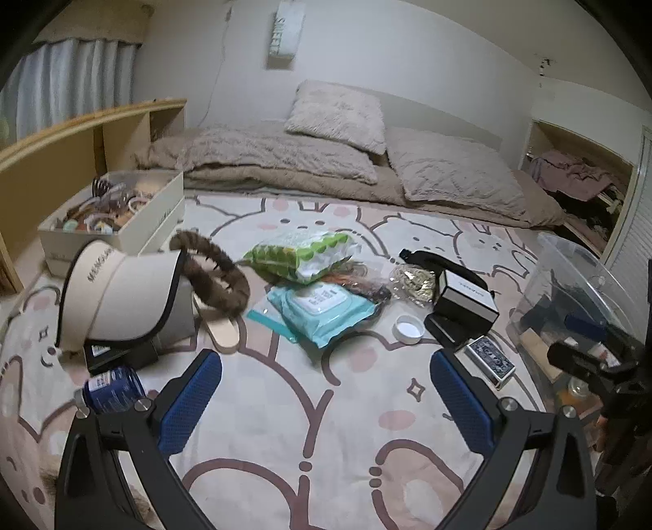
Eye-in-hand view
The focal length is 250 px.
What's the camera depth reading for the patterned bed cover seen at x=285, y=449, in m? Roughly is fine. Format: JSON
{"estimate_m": 0.22}
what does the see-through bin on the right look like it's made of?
it looks like it's made of clear plastic.
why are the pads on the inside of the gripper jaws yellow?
they're not yellow, they're blue
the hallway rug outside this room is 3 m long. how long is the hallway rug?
3 m
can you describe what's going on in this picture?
a bed in a small room has a bunch of odds and ends spread over it, including soft packs, small boxes and containers. there are pillows by the far wall and shelves on both sides. dark gripper jaws with blue pads reach in from the bottom.
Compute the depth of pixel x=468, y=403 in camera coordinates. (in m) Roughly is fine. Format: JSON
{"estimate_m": 0.07}
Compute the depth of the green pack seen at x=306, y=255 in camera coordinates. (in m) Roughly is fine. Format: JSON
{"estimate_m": 0.36}
